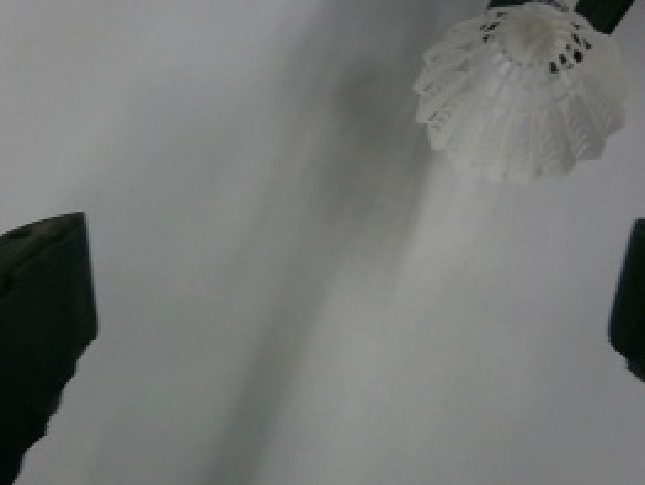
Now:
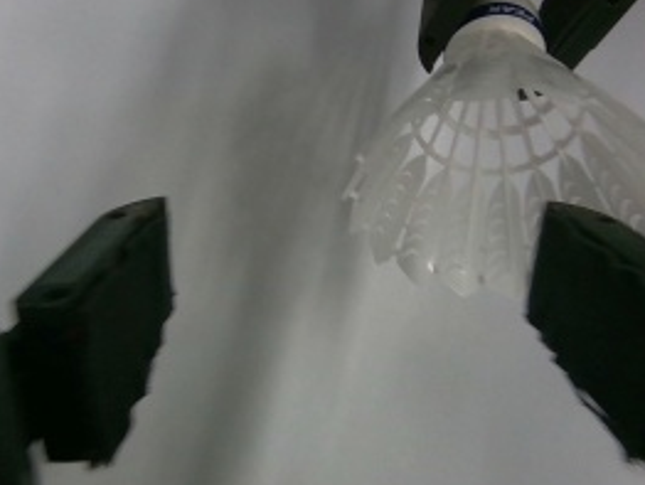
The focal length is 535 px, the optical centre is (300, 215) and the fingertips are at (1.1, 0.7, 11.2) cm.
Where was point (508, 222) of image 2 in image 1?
[529, 140]
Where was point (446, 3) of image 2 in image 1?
out of view
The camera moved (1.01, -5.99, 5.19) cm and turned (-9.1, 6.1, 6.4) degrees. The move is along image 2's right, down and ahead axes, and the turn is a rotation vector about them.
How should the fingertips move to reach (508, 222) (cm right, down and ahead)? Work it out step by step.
In image 1: (529, 140)
Lens distortion: small
Corrected for the turn = (529, 140) rotated by (9.1, -6.1, -6.4) degrees = (457, 33)
Parallax in y = 33 - 222 = -189 px
Pixels from centre = 33 - 215 = -182 px
Depth = (focal length × move down - pixels from centre × move ahead) / parallax = (535 × (-5.99) - (-182) × 5.19) / (-189) = (-3204.65 - (-944.58)) / (-189) = -2260.07 / (-189) = 12.0 cm
Right of the camera = (x - centre x) × depth / focal length = (508 - 300) × 12.0 / 535 = 4.7 cm
Down from the camera = (y - centre y) × depth / focal length = (222 - 215) × 12.0 / 535 = 0.2 cm
From the fingertips = (right, down, depth) - fingertips = (4.7, 0.2, 12.0) - (1.1, 0.7, 11.2) = (3.6, -0.5, 0.8) cm
Would closing now pinch that exact spot? maybe
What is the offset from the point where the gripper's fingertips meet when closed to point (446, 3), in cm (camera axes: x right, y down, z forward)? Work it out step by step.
In image 1: out of view, so can't triangulate
Estimated depth ≈ 13.3 cm
Right of the camera = (x - centre x) × depth / focal length = (446 - 300) × 13.3 / 535 = 3.6 cm
Down from the camera = (y - centre y) × depth / focal length = (3 - 215) × 13.3 / 535 = -5.3 cm
From the fingertips = (right, down, depth) - fingertips = (3.6, -5.3, 13.3) - (1.1, 0.7, 11.2) = (2.5, -6.0, 2.1) cm
Would closing now pinch that exact spot? no
